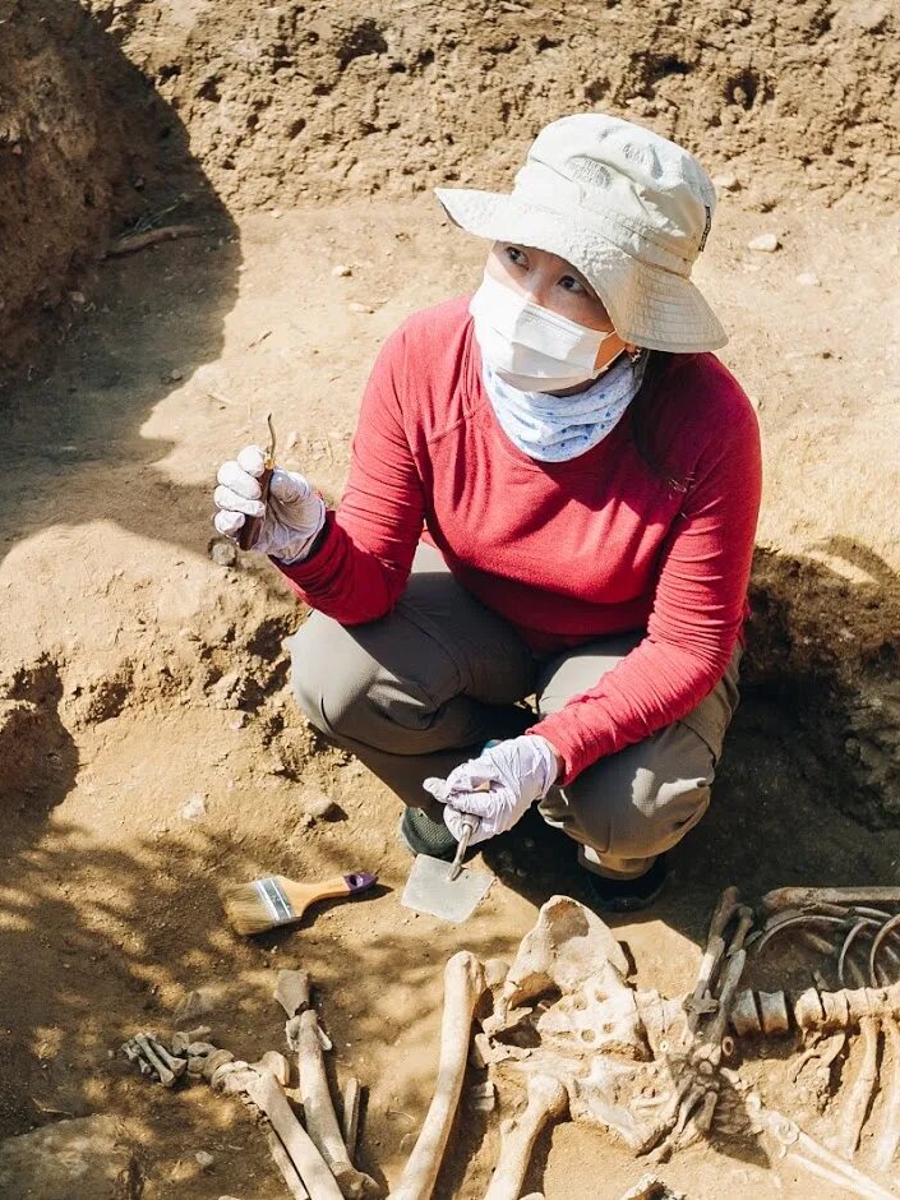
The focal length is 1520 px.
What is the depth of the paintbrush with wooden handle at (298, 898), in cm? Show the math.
Opposite edges: (225, 917), (375, 875)
Physical size ≈ 38.6 cm
Size in pixels = sqrt((375 - 225)^2 + (917 - 875)^2) = 156 px
Distance = focal length * physical size / size in pixels = 1520 * 38.6 / 156 = 376.1 cm
